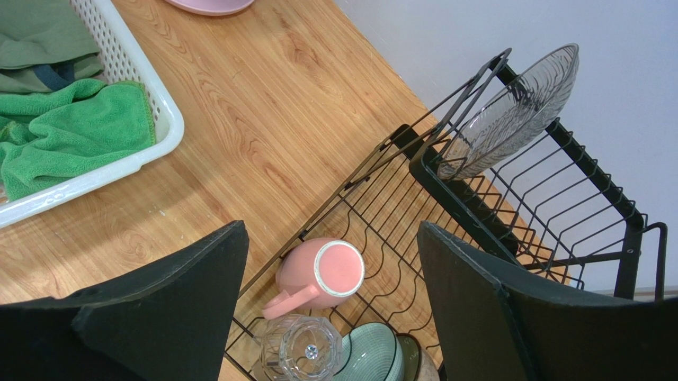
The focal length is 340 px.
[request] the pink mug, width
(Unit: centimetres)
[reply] About 7.1 cm
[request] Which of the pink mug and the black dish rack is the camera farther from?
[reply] The black dish rack
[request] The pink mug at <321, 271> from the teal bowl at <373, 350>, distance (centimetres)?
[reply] About 14.3 cm
